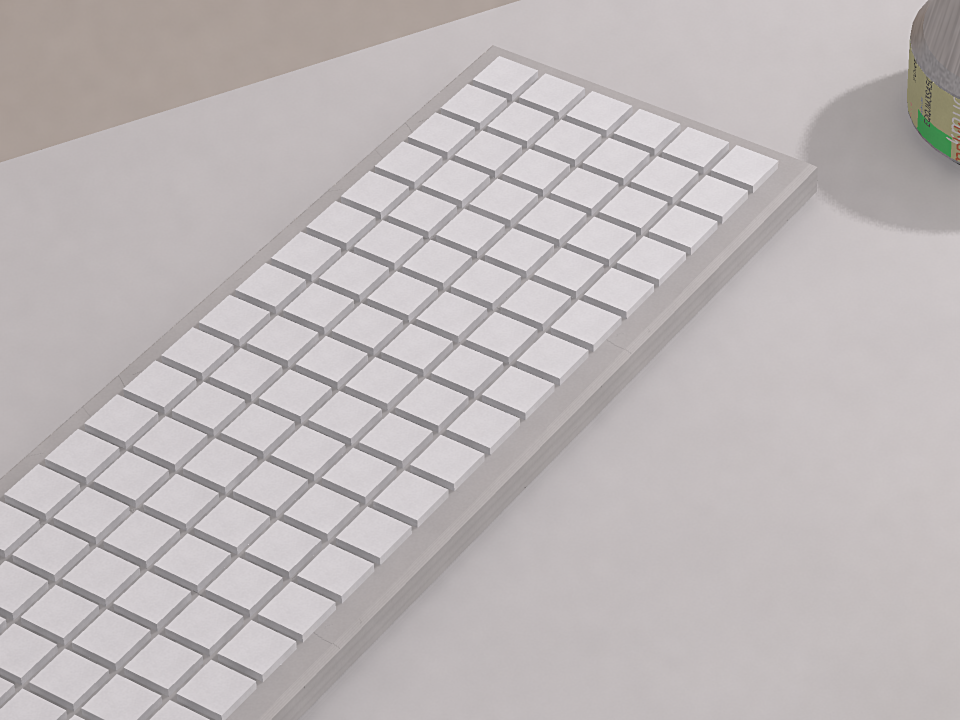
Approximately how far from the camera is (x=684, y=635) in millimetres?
1095

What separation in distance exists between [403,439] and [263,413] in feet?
0.148

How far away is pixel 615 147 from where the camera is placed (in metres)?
1.247

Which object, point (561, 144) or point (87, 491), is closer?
point (87, 491)

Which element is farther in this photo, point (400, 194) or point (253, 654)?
point (400, 194)

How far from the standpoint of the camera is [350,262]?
120.5cm

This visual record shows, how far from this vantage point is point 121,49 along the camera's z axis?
2.949 m

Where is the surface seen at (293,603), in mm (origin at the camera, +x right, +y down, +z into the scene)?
(-54, 70, 1086)

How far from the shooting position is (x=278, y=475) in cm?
112.9

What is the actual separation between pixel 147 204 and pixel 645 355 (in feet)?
0.614

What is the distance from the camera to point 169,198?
126.1 centimetres

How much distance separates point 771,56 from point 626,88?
5.4cm

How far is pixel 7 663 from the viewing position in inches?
42.19

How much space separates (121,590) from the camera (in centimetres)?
109.6

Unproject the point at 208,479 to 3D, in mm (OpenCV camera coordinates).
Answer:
(-81, 36, 1128)

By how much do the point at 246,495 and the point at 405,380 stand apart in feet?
0.226

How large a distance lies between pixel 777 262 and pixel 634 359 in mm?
76

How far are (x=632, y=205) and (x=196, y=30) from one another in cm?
177.6

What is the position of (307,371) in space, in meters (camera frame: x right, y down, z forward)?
(-0.053, 0.004, 1.166)

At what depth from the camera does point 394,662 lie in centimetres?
109.1
